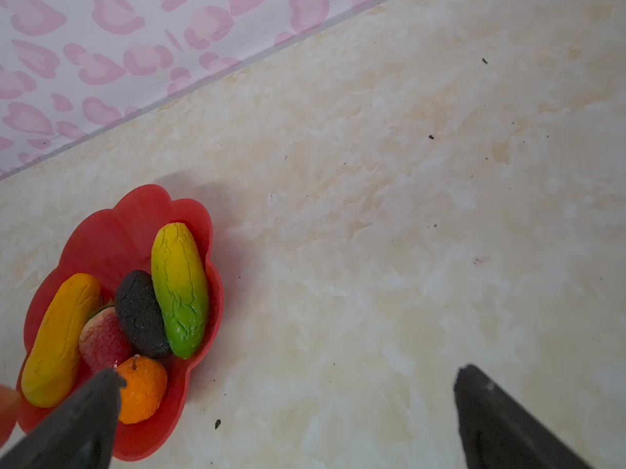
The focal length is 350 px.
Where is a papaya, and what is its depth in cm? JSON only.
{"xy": [176, 262], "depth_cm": 32.8}
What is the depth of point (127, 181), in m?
0.50
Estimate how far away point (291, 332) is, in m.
0.31
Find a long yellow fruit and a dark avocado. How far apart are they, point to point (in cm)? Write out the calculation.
Long yellow fruit: at (46, 378), depth ≈ 32.4 cm
Dark avocado: at (139, 312), depth ≈ 32.8 cm
Gap in the image plane ≈ 10.3 cm
Depth gap = 32.8 - 32.4 = 0.4 cm
Straight-line distance = sqrt(gap in the image plane^2 + depth gap^2) = sqrt(10.3^2 + 0.4^2) = 10.3 cm
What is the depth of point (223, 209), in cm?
40.3
